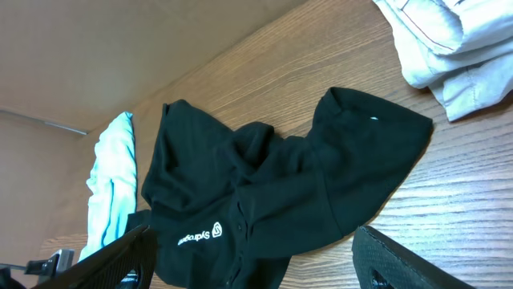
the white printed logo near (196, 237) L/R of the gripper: left
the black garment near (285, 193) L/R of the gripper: right
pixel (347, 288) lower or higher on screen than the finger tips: lower
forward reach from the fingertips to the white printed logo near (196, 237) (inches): 10
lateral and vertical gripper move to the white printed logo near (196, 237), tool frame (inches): left: 4; down: 9
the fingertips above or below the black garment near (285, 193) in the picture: below
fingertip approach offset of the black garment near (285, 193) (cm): 18
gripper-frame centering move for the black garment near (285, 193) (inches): right: 1; down: 4
